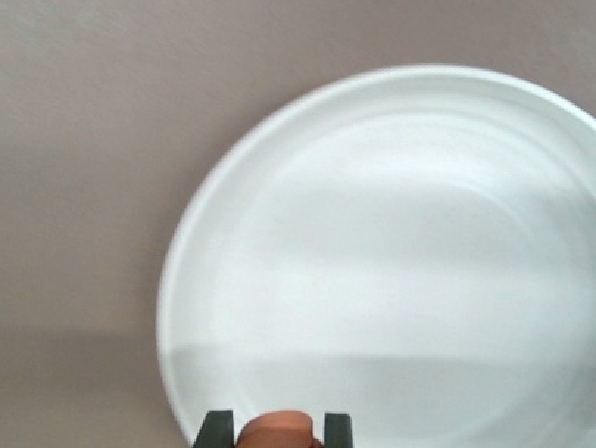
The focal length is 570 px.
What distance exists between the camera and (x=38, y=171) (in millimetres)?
227

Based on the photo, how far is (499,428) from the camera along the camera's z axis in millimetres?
241

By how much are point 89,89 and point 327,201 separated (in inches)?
3.95

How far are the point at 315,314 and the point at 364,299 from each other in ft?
0.07

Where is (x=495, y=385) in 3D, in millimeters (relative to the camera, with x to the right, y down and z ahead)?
(84, 69, 238)

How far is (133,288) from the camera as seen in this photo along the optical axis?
23.5cm

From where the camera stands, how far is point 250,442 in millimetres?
152

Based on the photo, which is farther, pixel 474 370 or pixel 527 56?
pixel 474 370

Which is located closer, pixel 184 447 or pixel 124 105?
pixel 124 105

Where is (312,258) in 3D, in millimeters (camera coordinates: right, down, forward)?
(6, 14, 228)

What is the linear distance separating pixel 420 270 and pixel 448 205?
0.03 m

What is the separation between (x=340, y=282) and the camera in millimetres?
230

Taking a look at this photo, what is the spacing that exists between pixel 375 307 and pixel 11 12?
0.18 m

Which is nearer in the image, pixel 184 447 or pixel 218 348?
pixel 218 348

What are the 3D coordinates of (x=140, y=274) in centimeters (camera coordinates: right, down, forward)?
(-6.4, 2.1, 23.4)

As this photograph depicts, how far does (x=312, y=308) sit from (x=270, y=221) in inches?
1.58

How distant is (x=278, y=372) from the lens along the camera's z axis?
0.23 m

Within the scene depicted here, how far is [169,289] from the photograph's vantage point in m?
0.21

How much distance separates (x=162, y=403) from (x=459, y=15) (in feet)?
0.65

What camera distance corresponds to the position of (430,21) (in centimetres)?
21.4

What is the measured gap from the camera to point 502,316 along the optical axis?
0.23 metres
